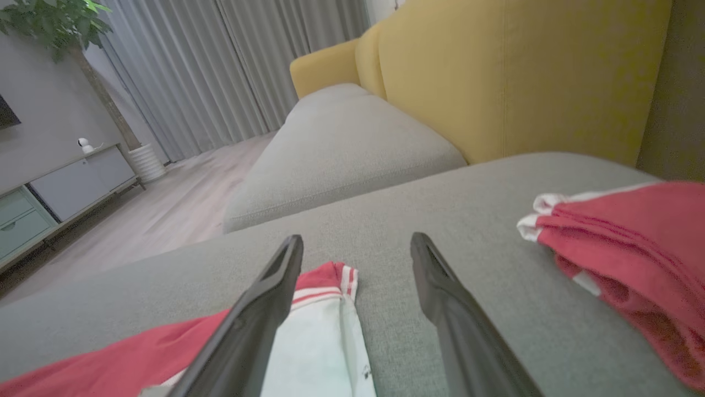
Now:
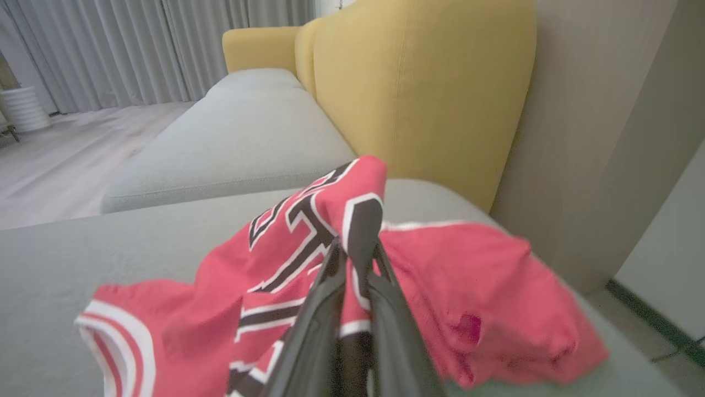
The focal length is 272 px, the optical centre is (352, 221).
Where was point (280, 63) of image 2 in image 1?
[342, 78]
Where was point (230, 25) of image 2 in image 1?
[294, 55]
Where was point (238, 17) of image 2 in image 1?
[300, 46]
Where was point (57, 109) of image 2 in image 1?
[169, 159]
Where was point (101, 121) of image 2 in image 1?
[203, 163]
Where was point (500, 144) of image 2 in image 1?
[639, 95]
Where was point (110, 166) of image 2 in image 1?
[216, 198]
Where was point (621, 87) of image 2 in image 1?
out of view
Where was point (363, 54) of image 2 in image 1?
[449, 31]
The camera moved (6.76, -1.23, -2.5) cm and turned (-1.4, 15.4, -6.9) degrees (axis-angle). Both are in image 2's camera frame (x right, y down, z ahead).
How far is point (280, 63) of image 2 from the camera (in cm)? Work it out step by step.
Match in image 1: (342, 78)
Lens distortion: small
Corrected for the turn = (342, 78) rotated by (1.4, -15.4, 6.9) degrees = (285, 59)
Parallax in x = 285 − 280 = 5 px, too small to triangulate
Estimated depth ≈ 235.6 cm
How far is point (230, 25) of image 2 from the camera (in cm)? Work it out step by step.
Match in image 1: (294, 55)
Lens distortion: small
Corrected for the turn = (294, 55) rotated by (1.4, -15.4, 6.9) degrees = (233, 19)
Parallax in y = 19 − 25 = -6 px, too small to triangulate
Estimated depth ≈ 281.3 cm
